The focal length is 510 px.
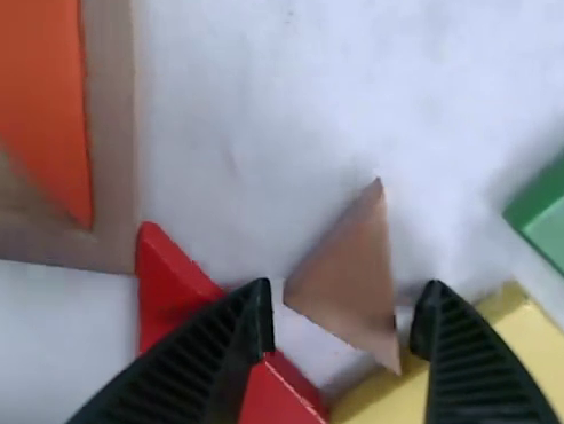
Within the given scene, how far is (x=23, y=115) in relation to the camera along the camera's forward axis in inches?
4.00

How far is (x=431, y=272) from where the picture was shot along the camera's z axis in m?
0.120

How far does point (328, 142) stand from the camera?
0.357 ft

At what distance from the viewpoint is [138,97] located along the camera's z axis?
0.343 feet

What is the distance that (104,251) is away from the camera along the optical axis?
0.115m

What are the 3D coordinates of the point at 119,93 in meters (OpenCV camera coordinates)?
(-0.031, -0.023, 0.100)

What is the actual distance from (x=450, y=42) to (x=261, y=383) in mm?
88

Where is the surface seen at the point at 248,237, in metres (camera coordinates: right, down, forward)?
(-0.008, 0.006, 0.120)

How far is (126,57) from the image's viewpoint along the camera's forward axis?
97 mm

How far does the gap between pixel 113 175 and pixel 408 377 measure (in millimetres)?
82

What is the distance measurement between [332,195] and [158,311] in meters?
0.049

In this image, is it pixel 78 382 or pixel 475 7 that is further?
pixel 78 382

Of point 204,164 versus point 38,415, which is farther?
point 38,415

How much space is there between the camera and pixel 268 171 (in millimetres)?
112

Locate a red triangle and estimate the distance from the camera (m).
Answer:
(164, 281), 0.118 m

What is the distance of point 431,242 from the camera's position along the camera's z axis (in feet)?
0.384

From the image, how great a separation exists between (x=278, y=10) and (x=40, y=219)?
0.220ft

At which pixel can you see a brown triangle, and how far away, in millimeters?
(349, 271), 109 millimeters

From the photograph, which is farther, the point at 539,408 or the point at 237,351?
the point at 237,351
